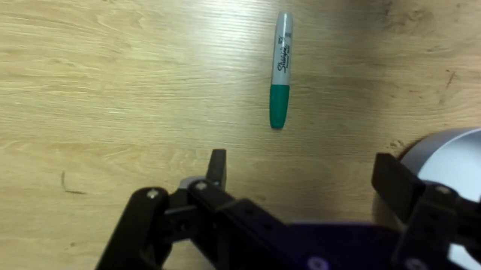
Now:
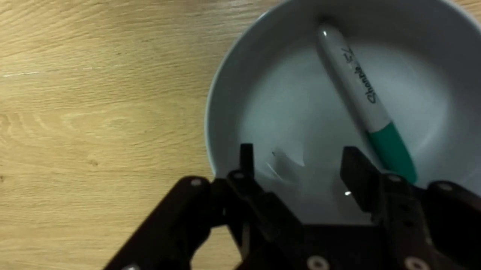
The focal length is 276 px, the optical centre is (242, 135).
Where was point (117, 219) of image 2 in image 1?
hidden
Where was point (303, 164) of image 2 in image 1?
hidden
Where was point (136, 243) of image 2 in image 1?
on the gripper
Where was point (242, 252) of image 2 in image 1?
on the gripper
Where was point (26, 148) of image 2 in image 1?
hidden
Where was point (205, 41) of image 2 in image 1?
[373, 130]
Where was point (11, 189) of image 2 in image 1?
hidden
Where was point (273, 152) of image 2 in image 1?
hidden
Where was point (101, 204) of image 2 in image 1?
hidden
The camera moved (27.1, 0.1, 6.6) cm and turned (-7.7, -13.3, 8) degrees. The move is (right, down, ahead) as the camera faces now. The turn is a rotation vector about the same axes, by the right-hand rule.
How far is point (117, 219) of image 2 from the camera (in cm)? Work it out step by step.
In image 1: hidden, so can't triangulate
Depth by eye ≈ 30.3 cm
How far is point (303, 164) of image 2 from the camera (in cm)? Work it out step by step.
In image 1: hidden, so can't triangulate
Depth by eye ≈ 24.4 cm
